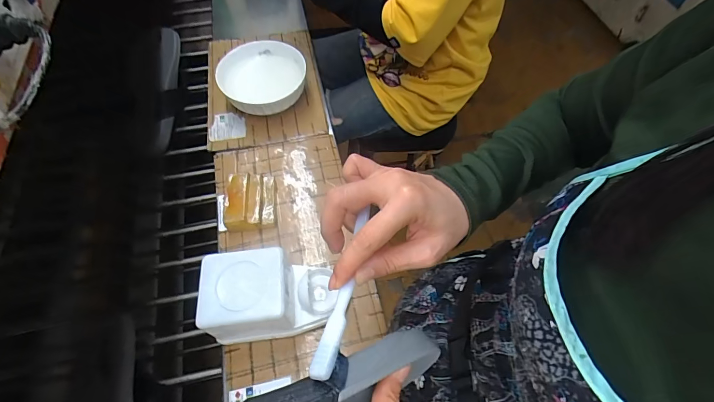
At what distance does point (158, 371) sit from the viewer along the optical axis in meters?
0.801

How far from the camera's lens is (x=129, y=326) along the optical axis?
1.705 ft

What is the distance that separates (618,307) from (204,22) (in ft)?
3.767

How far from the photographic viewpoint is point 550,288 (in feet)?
0.632

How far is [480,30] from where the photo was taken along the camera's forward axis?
30.29 inches

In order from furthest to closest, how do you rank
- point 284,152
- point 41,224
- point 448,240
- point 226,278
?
point 41,224 → point 284,152 → point 226,278 → point 448,240

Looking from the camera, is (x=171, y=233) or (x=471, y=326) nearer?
(x=471, y=326)

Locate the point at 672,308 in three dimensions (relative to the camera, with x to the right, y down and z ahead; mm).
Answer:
(145, 50, 164)

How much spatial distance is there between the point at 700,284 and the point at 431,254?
0.135 meters

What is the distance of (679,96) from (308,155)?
0.565 meters

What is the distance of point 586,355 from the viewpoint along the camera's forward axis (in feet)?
0.554

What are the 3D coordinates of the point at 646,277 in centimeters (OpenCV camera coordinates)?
(14.2, 3.8, 17.6)

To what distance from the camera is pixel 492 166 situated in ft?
0.986

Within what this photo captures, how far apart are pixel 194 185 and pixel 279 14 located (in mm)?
588

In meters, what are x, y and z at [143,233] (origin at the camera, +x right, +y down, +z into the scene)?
(-0.602, 0.092, 1.009)

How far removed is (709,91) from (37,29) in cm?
39.3

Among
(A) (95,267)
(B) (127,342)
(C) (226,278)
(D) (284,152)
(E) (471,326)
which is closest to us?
(E) (471,326)

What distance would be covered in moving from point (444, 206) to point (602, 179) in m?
0.097

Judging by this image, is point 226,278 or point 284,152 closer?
point 226,278

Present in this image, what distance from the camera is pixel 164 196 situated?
102.7 centimetres

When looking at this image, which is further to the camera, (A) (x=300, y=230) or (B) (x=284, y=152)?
(B) (x=284, y=152)

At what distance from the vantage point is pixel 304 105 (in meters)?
0.762

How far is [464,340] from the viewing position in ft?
1.122
